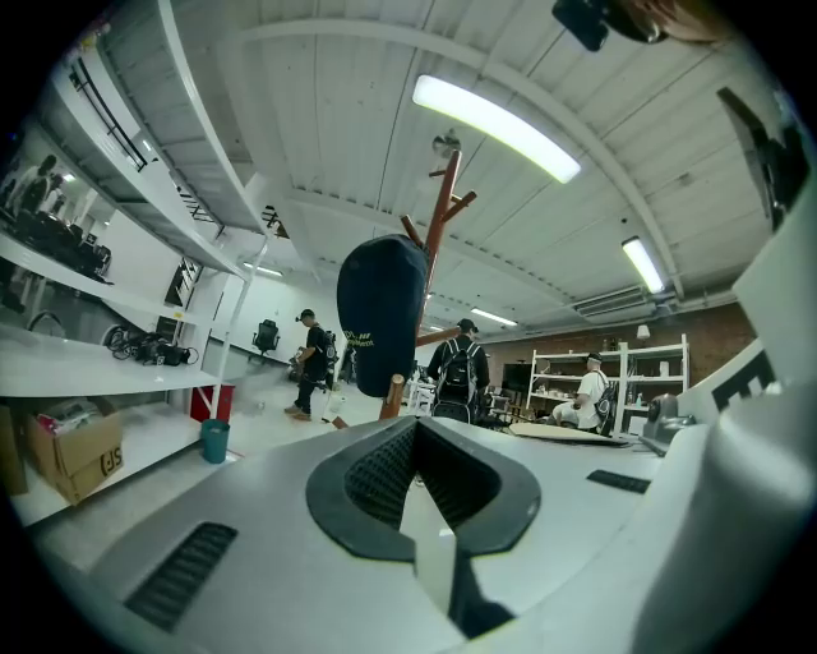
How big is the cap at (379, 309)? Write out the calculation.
Real size: about 25.2 cm
Edges: (371, 395), (386, 237)
Size in pixels = sqrt((386 - 371)^2 + (395 - 237)^2) = 159 px
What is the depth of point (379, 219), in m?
2.208
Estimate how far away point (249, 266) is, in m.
3.864
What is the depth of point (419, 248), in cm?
31.7
